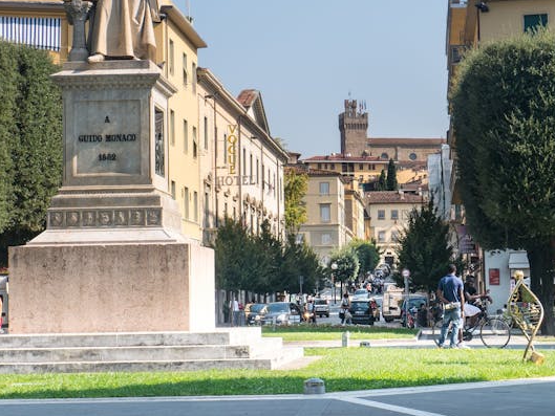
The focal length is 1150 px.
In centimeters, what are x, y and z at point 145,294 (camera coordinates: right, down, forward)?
(-198, 131, 1745)

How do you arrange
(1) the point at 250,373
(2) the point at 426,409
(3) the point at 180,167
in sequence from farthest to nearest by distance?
(3) the point at 180,167, (1) the point at 250,373, (2) the point at 426,409

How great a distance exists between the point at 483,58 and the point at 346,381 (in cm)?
2613

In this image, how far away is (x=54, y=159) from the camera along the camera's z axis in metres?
41.7

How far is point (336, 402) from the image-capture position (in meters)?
13.2

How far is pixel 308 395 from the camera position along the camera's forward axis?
13973 mm

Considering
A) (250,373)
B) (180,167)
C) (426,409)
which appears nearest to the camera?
(426,409)

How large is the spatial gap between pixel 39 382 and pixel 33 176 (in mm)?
26153

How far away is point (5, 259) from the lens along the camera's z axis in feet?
161

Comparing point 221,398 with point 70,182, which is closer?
point 221,398

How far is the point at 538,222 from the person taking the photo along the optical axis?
37.3 meters

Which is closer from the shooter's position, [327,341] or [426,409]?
[426,409]

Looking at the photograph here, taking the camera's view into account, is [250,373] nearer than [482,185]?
Yes

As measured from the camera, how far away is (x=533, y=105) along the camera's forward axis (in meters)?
37.4

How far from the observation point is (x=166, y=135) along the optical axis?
19582mm

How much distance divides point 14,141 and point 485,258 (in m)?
26.9

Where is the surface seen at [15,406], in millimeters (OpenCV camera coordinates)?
(-2985, 2259, 13396)

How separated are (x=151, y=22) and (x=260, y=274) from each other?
4814 centimetres

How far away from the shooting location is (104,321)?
1746cm

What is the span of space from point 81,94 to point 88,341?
3.92m

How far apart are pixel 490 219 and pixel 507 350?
17132 mm

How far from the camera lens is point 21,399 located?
14.1m

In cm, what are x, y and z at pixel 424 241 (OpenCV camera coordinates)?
(741, 170, 5761)
